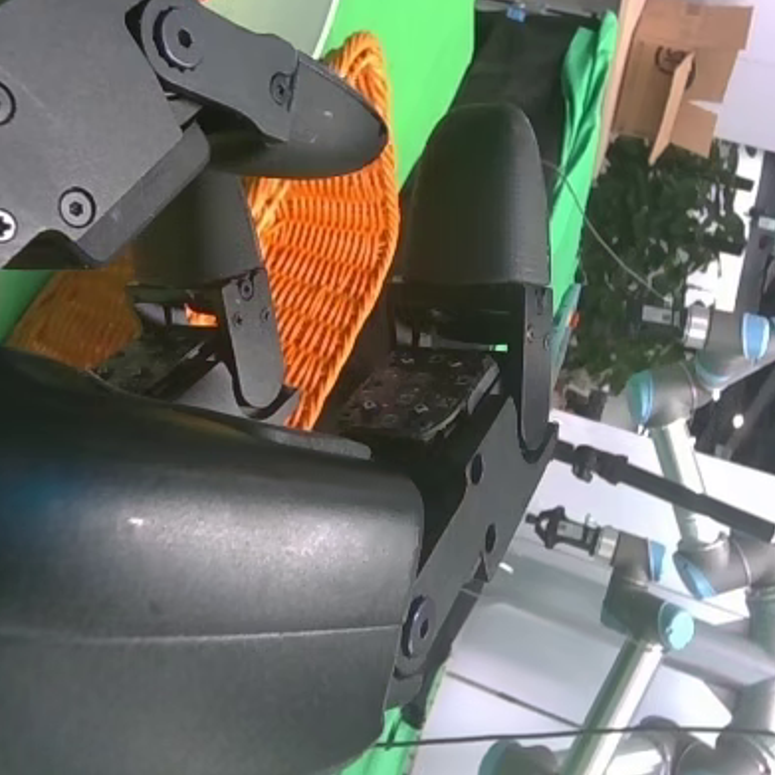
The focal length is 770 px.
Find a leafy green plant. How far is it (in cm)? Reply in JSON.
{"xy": [666, 219], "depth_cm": 427.5}
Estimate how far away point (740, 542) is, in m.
1.616
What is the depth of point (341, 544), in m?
0.092
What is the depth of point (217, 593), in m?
0.078
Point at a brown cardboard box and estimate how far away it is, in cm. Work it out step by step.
Pixel: (688, 44)
Edges: (654, 159), (700, 4)
Size in pixels = sqrt((700 - 654)^2 + (159 - 4)^2) = 162 px
Physical size: about 48.0 cm
Distance from the camera = focal length * physical size / size in pixels = 770 * 48.0 / 162 = 228.1 cm
